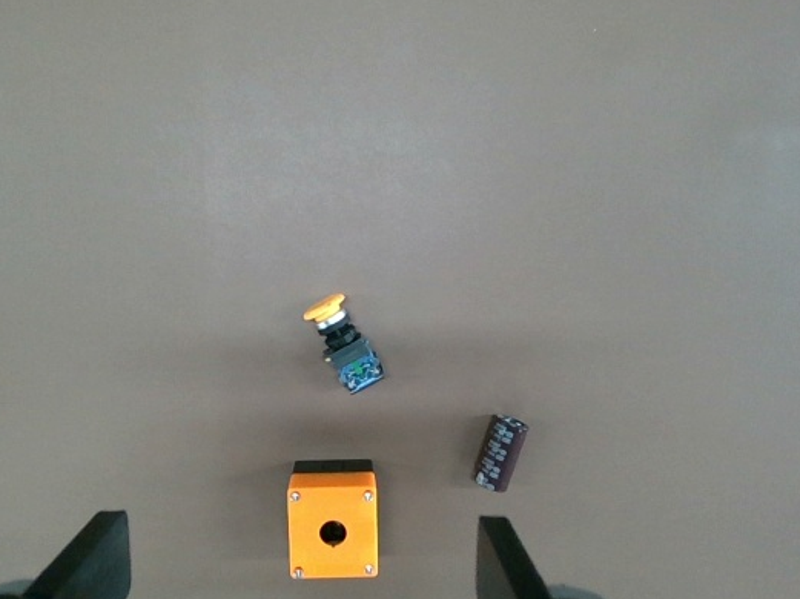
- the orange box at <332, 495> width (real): 7.2 cm.
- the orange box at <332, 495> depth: 47.9 cm.
